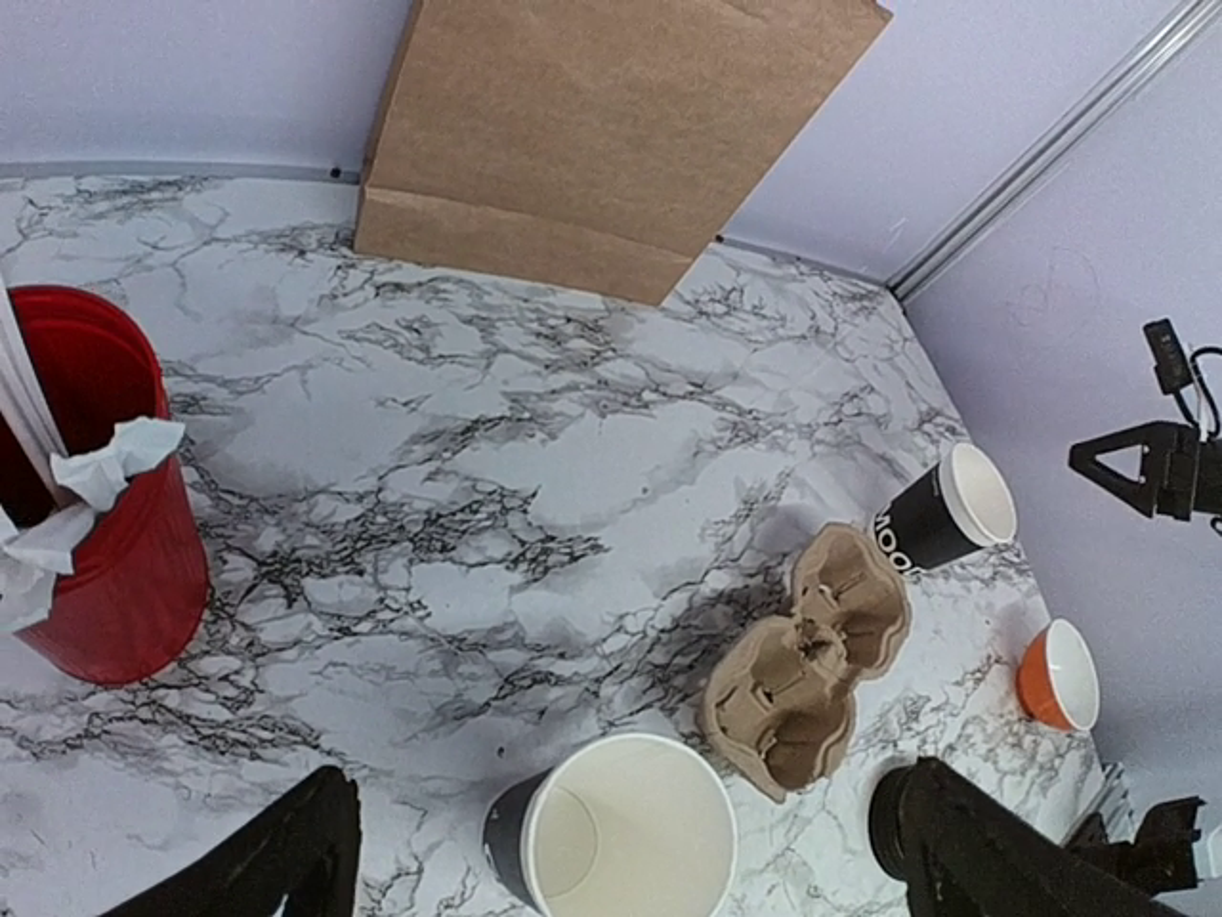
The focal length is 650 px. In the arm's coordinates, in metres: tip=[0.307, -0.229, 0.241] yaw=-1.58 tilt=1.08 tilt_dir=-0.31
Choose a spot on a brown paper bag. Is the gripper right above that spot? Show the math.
Brown paper bag: at (566, 142)
Spot straight below the gripper: (400, 816)
Offset right in the picture ≈ 0.014 m
Offset up in the picture ≈ 0.370 m
Picture right, in the arm's axes = (cos(yaw), sin(yaw)) = (cos(-1.58), sin(-1.58)) = (-0.009, -1.000)
Picture up, in the arm's axes = (-sin(yaw), cos(yaw)) = (1.000, -0.009)
Move = offset right × picture right + offset up × picture up = 0.014 × (-0.009, -1.000) + 0.370 × (1.000, -0.009) = (0.370, -0.017) m
Goal = tip + move = (0.307, -0.229) + (0.370, -0.017) = (0.677, -0.246) m
Length of the move = √(0.370² + (-0.017)²) = 0.370 m
Lined up (within 0.02 m)? 0.370 ≥ 0.02, so no
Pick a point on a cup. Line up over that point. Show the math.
Cup: at (957, 511)
Spot straight below the gripper: (400, 816)
Offset right in the picture ≈ 0.349 m
Offset up in the picture ≈ 0.203 m
Picture right, in the arm's axes = (cos(yaw), sin(yaw)) = (cos(-1.58), sin(-1.58)) = (-0.009, -1.000)
Picture up, in the arm's axes = (-sin(yaw), cos(yaw)) = (1.000, -0.009)
Move = offset right × picture right + offset up × picture up = 0.349 × (-0.009, -1.000) + 0.203 × (1.000, -0.009) = (0.200, -0.351) m
Goal = tip + move = (0.307, -0.229) + (0.200, -0.351) = (0.507, -0.580) m
Length of the move = √(0.200² + (-0.351)²) = 0.404 m
Lined up to begin with (within 0.02 m)? 0.404 ≥ 0.02, so no
